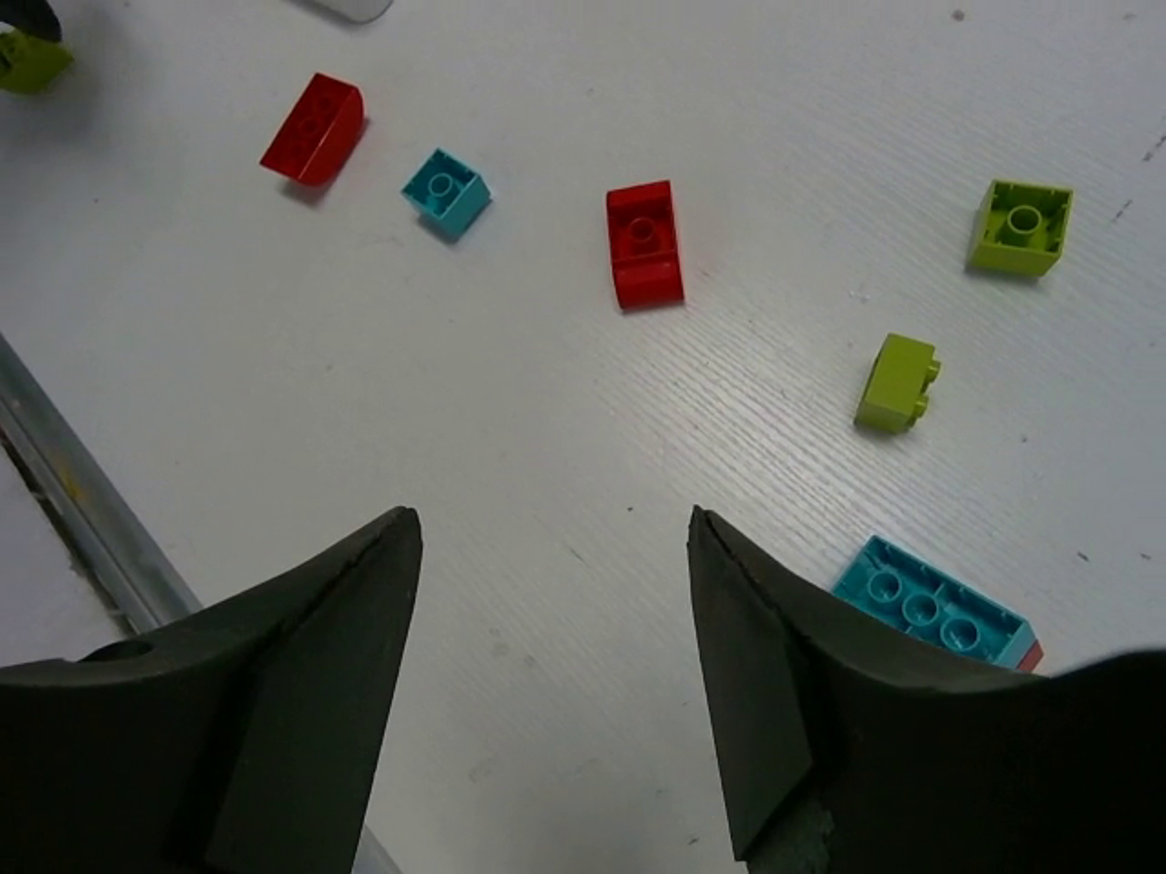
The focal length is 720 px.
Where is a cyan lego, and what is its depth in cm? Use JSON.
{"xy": [888, 583], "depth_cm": 28.1}
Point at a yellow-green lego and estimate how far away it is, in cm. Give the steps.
Pixel: (1022, 223)
Opposite edges: (1013, 272), (1028, 184)
Size in the image = √((1028 − 1013)² + (272 − 184)²) = 89 px
Actual size ≈ 3.7 cm
Depth = focal length × actual size ÷ size in the image = 720 × 3.7 ÷ 89 = 29.9 cm
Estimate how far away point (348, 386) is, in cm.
37.9
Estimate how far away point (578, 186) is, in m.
0.375
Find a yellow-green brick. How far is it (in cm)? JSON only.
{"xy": [33, 62], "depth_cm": 47.6}
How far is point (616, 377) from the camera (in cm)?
34.6
